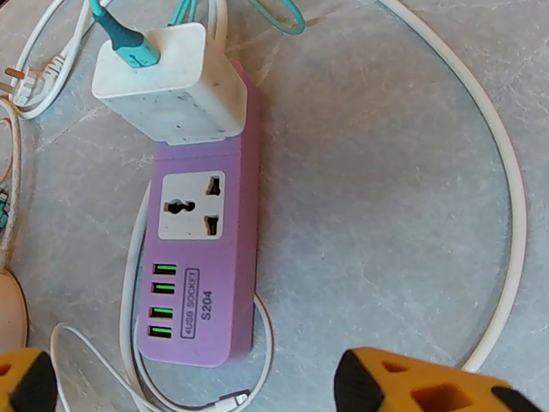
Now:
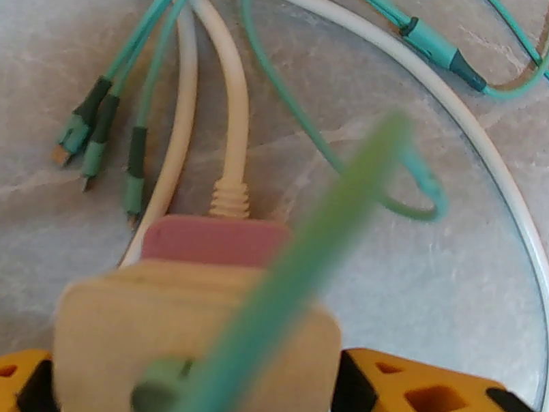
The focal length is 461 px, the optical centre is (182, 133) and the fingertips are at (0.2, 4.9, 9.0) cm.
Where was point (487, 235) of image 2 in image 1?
[405, 56]
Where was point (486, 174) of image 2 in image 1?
[398, 20]
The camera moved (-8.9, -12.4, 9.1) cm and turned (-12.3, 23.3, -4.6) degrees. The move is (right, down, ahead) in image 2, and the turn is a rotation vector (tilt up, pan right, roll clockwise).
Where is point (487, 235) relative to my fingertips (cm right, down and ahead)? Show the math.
In image 1: (405, 56)
Lens distortion: too large to triangulate
Depth ~ 14.4 cm
Right of the camera ~ 11.9 cm
Down from the camera ~ 4.0 cm
From the fingertips = (right, down, depth) - fingertips = (11.9, 4.0, 14.4) - (0.2, 4.9, 9.0) = (11.7, -0.9, 5.4) cm
Between the fingers? no
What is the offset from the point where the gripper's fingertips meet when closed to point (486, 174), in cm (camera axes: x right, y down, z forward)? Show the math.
In image 1: (398, 20)
Lens distortion: too large to triangulate
Depth ~ 14.8 cm
Right of the camera ~ 11.9 cm
Down from the camera ~ 1.6 cm
From the fingertips = (right, down, depth) - fingertips = (11.9, 1.6, 14.8) - (0.2, 4.9, 9.0) = (11.7, -3.3, 5.8) cm
Between the fingers? no
